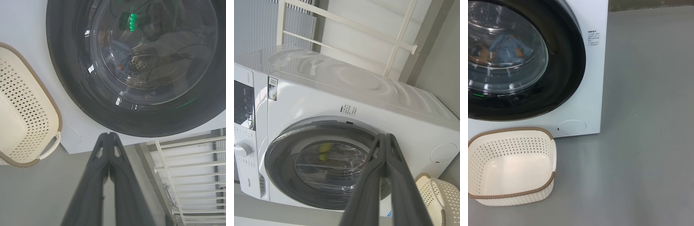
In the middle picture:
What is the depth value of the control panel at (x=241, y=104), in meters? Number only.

0.501

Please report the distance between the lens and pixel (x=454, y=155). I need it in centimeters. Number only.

49.4

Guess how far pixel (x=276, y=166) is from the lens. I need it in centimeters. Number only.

55.0

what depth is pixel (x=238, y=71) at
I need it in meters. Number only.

0.452

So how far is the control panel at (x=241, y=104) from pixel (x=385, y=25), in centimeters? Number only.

92.8

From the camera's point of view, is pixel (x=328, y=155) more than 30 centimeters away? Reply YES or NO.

YES

